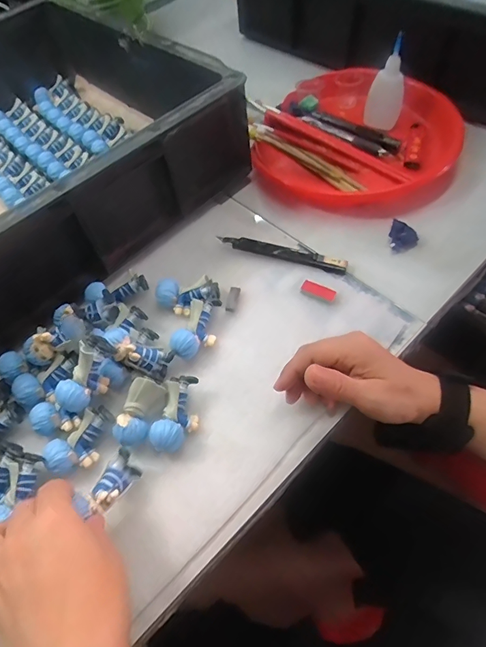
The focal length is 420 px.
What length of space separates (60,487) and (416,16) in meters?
0.599

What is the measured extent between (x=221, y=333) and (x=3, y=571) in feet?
0.815

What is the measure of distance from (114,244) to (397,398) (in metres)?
0.319

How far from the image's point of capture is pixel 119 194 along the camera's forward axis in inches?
16.18

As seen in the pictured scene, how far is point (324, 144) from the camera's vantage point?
0.531 meters

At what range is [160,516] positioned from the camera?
0.325 metres

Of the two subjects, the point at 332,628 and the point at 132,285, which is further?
the point at 332,628

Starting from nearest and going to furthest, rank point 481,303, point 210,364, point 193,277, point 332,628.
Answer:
point 210,364
point 193,277
point 481,303
point 332,628

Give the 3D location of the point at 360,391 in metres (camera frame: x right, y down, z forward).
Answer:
(0.084, 0.049, 0.304)

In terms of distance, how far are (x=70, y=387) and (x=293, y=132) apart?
1.367 ft

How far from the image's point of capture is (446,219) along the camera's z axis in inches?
18.36

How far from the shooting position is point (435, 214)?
46.6cm

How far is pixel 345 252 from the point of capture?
0.458 meters

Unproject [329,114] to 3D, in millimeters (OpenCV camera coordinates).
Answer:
(116, -281, 566)

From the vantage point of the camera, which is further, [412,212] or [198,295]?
[412,212]

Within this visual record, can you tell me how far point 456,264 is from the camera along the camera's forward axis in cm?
44.9

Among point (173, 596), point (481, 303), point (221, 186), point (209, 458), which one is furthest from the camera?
point (481, 303)

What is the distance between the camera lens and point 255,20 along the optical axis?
0.682 metres

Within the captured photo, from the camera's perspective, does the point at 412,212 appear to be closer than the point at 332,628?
Yes

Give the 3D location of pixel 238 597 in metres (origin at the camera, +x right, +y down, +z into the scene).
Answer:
(-0.010, 0.567, 0.883)

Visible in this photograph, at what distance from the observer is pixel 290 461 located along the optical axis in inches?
13.62

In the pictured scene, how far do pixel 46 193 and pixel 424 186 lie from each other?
15.60 inches

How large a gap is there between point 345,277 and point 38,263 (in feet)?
0.986
